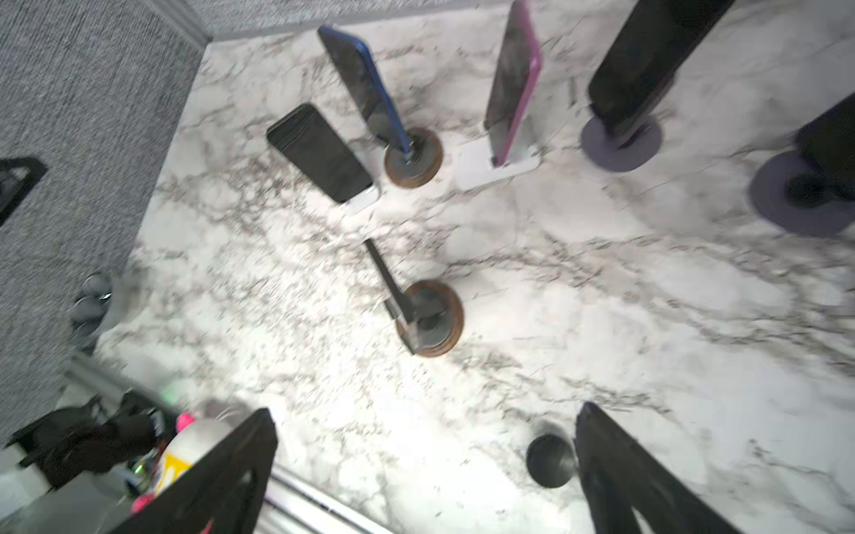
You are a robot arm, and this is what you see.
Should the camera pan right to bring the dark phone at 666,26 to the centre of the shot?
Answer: yes
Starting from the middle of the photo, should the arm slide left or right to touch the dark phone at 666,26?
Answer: right
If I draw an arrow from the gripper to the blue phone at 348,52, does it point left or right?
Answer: left
